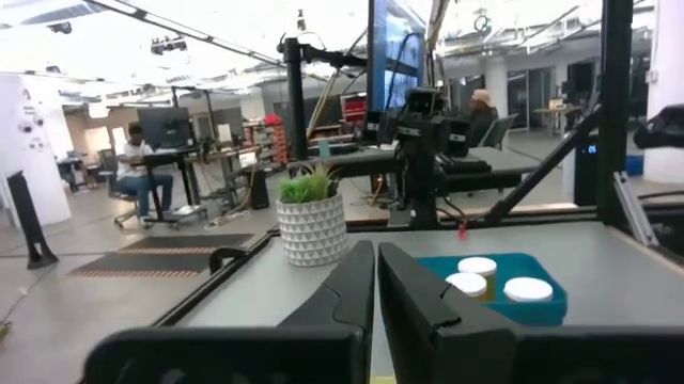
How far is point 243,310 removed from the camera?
44.8 centimetres

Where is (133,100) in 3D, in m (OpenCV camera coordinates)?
(-2.559, -1.141, 4.141)

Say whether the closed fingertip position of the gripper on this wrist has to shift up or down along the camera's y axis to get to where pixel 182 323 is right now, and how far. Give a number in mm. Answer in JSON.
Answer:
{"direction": "down", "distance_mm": 147}

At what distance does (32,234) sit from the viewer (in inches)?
122.78

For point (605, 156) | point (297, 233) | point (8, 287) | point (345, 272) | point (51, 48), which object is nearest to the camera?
point (345, 272)

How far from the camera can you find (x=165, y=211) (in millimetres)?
3547

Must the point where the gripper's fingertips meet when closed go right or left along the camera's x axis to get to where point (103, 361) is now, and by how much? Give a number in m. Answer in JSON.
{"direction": "left", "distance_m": 0.035}

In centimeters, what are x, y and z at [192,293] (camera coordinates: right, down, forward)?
(-21.9, 14.2, 49.5)

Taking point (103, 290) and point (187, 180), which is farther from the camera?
point (187, 180)

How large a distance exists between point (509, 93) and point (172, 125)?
11.288 ft

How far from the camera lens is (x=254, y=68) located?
407.0cm

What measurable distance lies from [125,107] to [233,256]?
14.587 ft

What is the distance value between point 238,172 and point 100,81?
208.9 cm

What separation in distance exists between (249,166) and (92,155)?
2142mm

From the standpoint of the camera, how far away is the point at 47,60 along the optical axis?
12.691 feet

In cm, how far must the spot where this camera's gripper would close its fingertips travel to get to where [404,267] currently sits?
2.5

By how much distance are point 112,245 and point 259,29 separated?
2.70m

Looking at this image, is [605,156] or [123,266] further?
[123,266]

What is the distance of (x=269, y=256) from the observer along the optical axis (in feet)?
1.95

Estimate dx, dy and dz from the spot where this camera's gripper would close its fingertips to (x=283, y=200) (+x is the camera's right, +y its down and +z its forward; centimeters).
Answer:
(-11.9, -1.0, 50.6)

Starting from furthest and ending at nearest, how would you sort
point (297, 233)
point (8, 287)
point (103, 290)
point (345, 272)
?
point (8, 287) > point (103, 290) > point (297, 233) > point (345, 272)

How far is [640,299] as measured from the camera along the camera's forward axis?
13.73 inches

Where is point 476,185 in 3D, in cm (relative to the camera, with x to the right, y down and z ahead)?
(27.0, -2.1, 71.3)

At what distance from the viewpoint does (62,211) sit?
384.8cm

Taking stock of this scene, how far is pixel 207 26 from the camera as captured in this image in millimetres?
3806

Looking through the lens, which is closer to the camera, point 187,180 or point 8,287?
point 8,287

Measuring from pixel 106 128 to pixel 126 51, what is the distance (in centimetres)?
94.9
